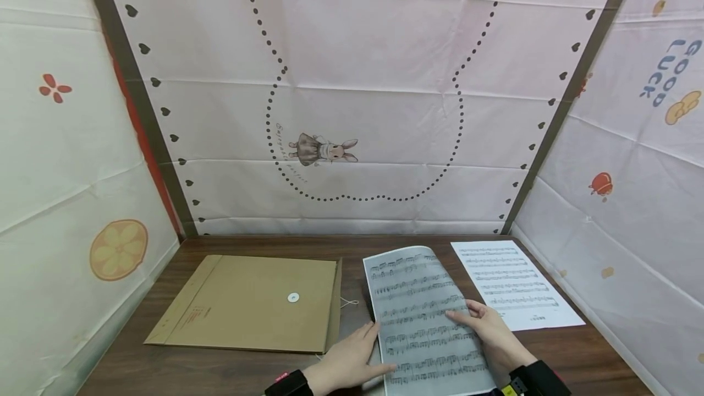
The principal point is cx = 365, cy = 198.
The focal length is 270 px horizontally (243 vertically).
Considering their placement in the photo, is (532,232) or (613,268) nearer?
(613,268)

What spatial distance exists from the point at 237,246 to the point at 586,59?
3.230ft

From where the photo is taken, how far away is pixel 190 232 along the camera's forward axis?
2.520 ft

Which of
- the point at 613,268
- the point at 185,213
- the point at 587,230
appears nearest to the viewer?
the point at 613,268

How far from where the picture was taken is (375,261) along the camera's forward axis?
60.8 centimetres

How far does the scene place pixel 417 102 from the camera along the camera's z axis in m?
0.636

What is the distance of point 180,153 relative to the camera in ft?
2.102

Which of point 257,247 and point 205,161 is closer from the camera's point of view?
point 205,161

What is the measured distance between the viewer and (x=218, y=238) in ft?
2.542

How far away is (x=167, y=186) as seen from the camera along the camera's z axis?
2.214 ft

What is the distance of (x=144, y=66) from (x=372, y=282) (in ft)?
2.223

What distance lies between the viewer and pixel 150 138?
59.7 cm

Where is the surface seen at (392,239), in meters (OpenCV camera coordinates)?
(0.083, 0.141, 0.830)

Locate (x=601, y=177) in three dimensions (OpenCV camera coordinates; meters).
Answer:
(0.496, -0.049, 0.563)

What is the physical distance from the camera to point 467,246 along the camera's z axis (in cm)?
79.6

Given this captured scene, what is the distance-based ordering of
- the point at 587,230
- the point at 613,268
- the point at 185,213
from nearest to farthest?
the point at 613,268, the point at 587,230, the point at 185,213

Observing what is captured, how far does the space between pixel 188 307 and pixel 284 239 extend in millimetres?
284

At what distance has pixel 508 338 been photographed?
0.438 metres

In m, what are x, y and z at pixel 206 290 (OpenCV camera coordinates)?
(-0.364, 0.234, 0.612)

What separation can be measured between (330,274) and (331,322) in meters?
0.139

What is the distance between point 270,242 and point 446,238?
0.524 m

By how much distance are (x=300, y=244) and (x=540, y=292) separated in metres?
0.642
